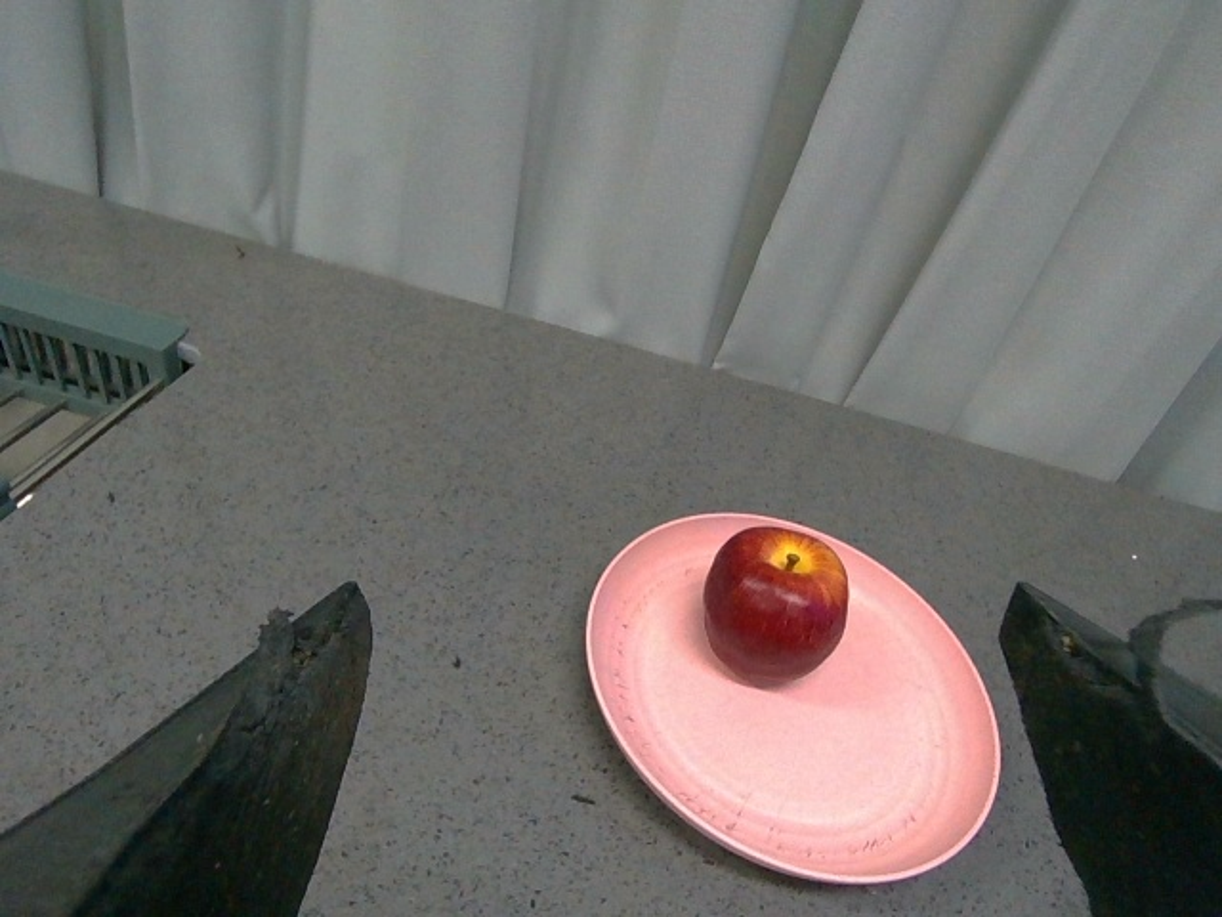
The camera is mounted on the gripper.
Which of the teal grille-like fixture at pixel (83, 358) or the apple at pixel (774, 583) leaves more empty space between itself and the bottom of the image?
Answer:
the teal grille-like fixture
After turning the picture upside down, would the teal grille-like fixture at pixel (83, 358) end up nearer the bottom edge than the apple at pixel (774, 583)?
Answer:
yes
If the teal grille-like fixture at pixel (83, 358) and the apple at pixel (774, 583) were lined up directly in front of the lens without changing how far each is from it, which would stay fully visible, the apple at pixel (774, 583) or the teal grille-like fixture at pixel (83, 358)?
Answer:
the apple
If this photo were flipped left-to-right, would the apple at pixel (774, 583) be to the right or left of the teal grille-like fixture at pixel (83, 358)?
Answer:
left
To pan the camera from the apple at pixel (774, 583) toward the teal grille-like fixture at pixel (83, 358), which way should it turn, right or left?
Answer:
left
